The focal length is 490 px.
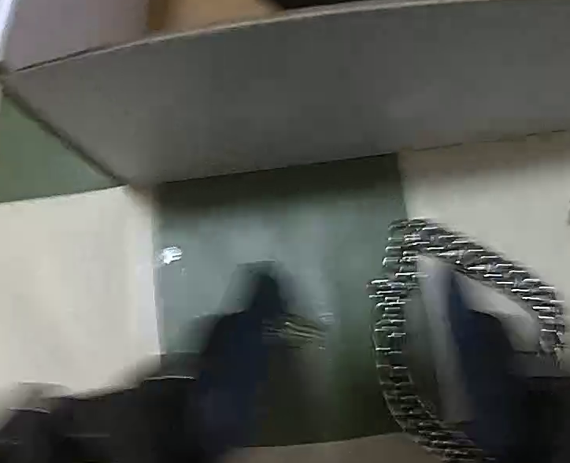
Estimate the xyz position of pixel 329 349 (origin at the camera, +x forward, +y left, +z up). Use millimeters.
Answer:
(128, -11, -32)

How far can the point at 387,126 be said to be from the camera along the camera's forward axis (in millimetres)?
119

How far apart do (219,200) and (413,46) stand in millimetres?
77

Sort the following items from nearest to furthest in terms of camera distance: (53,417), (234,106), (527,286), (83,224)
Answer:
(53,417) < (234,106) < (527,286) < (83,224)

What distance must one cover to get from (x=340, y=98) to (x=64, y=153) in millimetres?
104

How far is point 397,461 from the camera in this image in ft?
0.390

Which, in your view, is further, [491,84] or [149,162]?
[149,162]

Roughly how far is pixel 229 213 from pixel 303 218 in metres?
0.022

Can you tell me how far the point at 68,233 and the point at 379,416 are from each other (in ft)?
0.357

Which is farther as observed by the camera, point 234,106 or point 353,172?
point 353,172

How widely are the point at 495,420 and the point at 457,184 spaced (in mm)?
75

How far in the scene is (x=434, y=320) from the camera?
126mm

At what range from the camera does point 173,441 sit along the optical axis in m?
0.078

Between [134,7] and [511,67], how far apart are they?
0.124m

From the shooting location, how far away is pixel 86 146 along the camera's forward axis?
0.115 metres

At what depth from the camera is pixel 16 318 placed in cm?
14.4

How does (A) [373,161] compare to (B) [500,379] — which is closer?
(B) [500,379]

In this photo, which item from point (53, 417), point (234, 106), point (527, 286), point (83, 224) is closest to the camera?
point (53, 417)

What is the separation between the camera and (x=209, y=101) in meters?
0.098

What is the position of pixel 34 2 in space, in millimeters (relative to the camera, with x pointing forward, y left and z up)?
(90, 59, 48)

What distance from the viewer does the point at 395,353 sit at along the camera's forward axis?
0.125m

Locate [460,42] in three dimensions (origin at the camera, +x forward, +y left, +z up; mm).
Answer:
(82, -33, 35)

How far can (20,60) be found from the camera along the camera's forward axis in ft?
0.283
